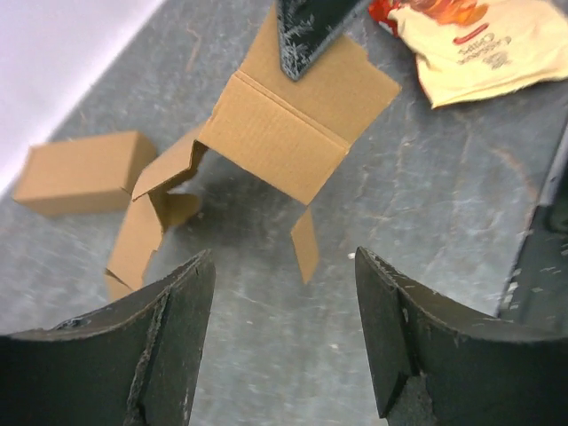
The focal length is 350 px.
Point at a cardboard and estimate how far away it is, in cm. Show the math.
Position in the image: (87, 175)
Opposite edges: (79, 139), (90, 212)
Size in the image = sqrt((90 - 79)**2 + (212 - 139)**2) = 74 px
Real size ~ 10.5 cm
Distance from the camera = focal length * real size / size in the image = 350 * 10.5 / 74 = 49.7 cm
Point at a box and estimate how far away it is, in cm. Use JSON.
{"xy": [287, 130], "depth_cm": 22.2}
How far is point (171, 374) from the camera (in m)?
0.095
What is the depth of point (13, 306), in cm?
46.9
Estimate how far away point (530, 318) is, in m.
0.325
